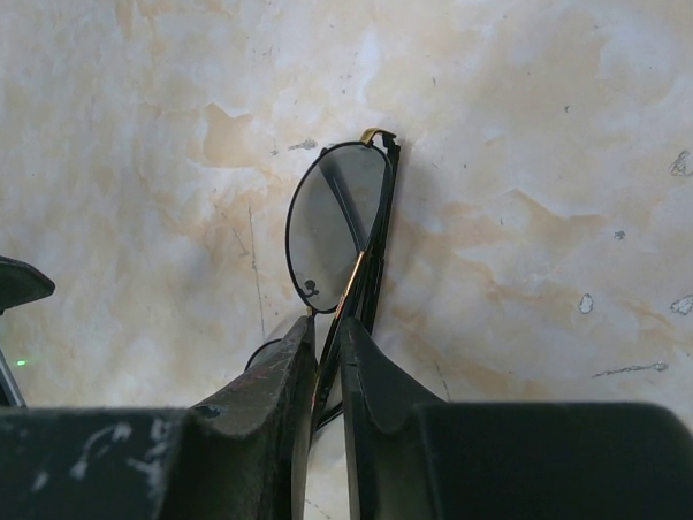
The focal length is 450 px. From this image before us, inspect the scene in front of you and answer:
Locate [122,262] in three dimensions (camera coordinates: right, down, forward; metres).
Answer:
(-0.126, 0.002, 0.250)

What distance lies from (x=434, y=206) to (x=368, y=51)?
0.221 feet

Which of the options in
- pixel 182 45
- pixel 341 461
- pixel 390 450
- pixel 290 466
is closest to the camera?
pixel 390 450

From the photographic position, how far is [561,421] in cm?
3.4

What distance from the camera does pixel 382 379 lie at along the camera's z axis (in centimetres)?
9.1

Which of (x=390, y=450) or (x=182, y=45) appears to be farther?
(x=182, y=45)

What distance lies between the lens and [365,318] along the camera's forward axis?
0.171m

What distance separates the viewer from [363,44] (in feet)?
0.579

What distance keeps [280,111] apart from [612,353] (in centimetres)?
15.5

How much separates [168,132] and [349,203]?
0.118 metres

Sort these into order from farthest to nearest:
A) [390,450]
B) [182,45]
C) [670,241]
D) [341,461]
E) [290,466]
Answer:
[182,45] > [341,461] > [670,241] > [290,466] > [390,450]

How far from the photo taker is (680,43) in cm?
12.7

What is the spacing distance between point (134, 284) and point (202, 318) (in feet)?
0.182

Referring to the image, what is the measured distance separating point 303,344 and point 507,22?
12.4cm

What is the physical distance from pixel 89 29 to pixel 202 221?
0.156m

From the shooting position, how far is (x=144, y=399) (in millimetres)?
240

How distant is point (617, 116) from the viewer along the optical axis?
13.4 cm

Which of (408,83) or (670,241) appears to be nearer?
(670,241)

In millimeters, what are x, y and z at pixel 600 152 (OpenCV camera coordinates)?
(77, -32, 136)

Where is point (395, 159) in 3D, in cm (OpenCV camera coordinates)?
(1.8, -3.7, 16.7)

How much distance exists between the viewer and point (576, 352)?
13.9 centimetres

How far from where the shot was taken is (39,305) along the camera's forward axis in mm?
295

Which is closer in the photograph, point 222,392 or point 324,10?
point 222,392
